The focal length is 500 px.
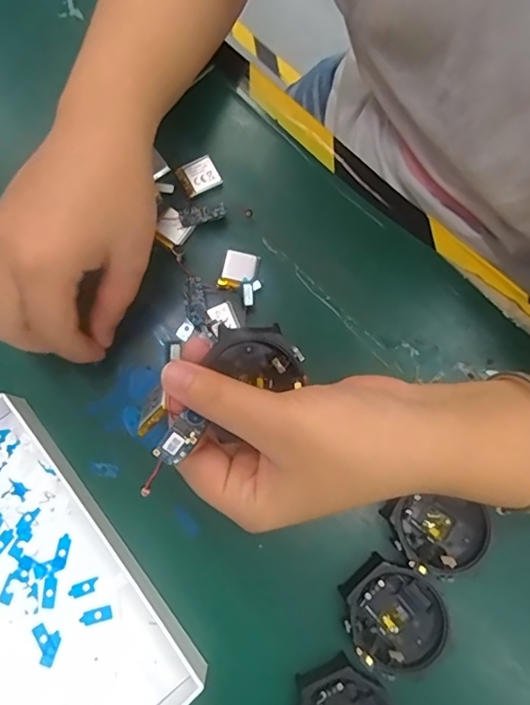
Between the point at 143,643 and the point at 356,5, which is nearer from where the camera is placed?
the point at 143,643

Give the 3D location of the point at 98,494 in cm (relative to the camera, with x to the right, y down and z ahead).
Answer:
(-9.1, 7.7, 27.2)

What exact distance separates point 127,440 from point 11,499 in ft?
0.224

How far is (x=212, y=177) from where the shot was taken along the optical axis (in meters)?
0.302

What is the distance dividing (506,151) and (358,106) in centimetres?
16.2

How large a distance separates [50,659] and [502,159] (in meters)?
0.356

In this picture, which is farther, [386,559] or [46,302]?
[386,559]

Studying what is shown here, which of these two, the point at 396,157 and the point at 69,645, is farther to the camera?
the point at 396,157

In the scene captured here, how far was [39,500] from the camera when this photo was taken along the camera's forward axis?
27.0cm

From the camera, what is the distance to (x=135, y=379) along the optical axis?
0.287m

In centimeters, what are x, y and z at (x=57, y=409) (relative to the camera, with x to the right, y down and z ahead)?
(-11.8, 3.2, 28.1)

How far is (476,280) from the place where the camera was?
0.976 feet

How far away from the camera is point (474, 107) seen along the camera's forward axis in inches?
10.54

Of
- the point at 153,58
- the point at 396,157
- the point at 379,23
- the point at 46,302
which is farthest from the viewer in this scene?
the point at 396,157

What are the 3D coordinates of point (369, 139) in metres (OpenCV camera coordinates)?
(0.082, -0.168, 0.392)

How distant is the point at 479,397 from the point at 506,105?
15.0 centimetres

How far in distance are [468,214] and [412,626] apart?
0.847 feet

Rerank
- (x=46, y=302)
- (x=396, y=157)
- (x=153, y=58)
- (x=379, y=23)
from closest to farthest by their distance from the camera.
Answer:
1. (x=46, y=302)
2. (x=153, y=58)
3. (x=379, y=23)
4. (x=396, y=157)

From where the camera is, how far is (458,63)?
0.255 m

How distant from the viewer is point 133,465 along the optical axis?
279 mm

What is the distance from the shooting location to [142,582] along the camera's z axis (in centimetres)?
26.5

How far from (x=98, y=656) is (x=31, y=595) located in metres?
0.046

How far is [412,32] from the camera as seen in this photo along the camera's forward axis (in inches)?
10.35
